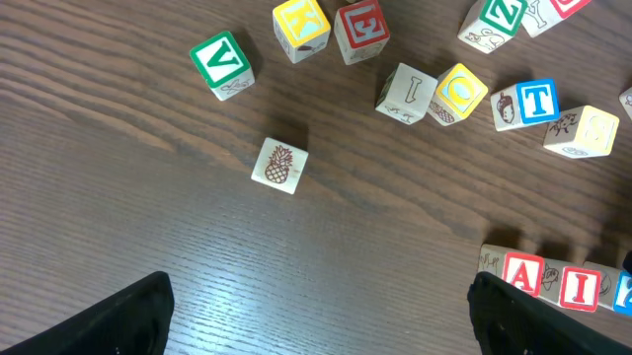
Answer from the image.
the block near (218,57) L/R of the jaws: left
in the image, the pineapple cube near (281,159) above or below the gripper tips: above
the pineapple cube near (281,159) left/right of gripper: left
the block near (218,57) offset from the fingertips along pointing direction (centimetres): 15.0
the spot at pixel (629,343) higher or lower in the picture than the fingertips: lower
